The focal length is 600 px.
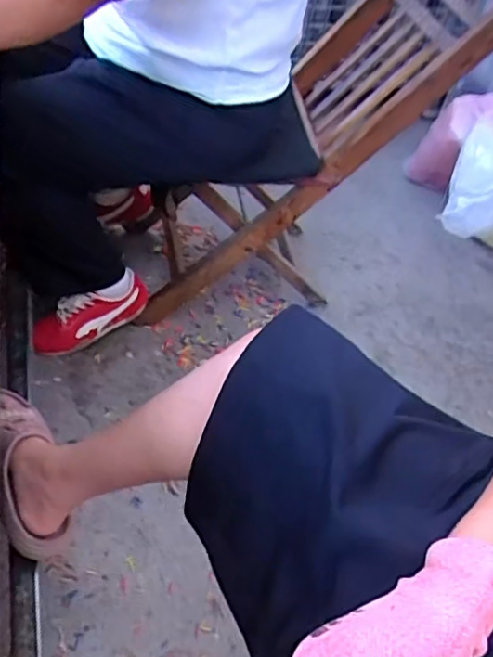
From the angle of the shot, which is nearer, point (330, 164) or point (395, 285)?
point (330, 164)

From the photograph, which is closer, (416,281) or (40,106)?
(40,106)

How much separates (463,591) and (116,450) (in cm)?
44.6

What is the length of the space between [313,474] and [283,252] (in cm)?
78.6

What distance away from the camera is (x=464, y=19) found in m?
1.663

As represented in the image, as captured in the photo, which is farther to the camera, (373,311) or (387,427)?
(373,311)

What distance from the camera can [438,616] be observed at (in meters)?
0.275

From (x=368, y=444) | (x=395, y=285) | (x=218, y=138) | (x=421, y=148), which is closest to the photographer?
(x=368, y=444)

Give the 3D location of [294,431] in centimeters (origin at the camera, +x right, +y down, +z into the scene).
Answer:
(4.0, 8.6, 50.4)

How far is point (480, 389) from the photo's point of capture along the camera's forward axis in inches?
48.63

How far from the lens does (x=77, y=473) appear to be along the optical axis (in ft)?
2.234

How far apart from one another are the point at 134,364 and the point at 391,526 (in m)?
0.769

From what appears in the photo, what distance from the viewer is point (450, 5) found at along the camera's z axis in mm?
1552

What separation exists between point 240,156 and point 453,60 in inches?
13.33

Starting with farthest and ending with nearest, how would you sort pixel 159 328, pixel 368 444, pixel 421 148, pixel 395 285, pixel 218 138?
pixel 421 148 → pixel 395 285 → pixel 159 328 → pixel 218 138 → pixel 368 444

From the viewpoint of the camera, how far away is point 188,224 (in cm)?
141.2

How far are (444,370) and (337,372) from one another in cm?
78.6

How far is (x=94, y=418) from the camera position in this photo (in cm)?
104.7

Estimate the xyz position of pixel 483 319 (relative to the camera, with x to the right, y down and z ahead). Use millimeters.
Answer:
(522, -18, 1363)

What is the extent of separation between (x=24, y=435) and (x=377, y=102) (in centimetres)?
76.4

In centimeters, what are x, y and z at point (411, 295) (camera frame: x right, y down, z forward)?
(36.2, -7.1, 135.1)

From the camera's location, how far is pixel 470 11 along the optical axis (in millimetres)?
1653

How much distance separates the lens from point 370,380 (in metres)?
0.534
